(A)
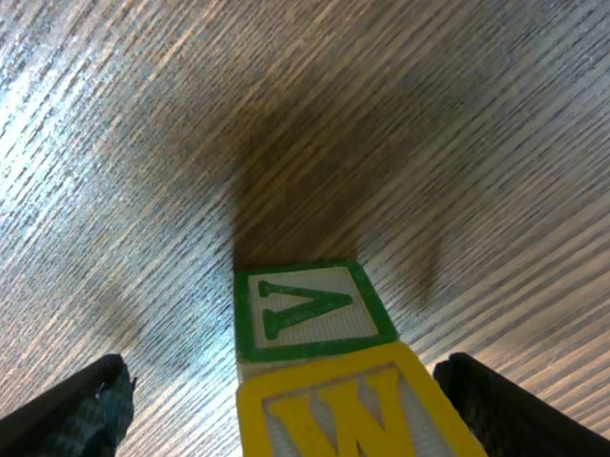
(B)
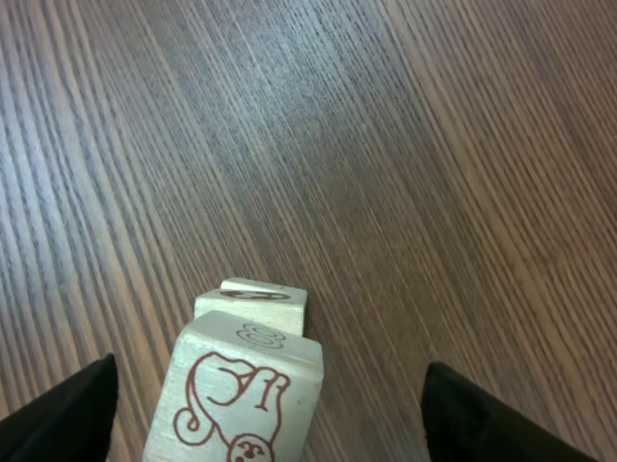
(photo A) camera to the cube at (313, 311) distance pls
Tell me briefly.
That's 82 mm.
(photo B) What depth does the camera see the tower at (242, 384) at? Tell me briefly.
Close to 81 mm.
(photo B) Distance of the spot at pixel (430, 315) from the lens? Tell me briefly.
The spot at pixel (430, 315) sits about 172 mm away.
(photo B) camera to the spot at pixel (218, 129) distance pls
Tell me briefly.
The camera is 177 mm from the spot at pixel (218, 129).
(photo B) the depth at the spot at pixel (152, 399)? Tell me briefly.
About 169 mm.
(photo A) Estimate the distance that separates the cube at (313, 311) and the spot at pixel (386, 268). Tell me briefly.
approx 28 mm
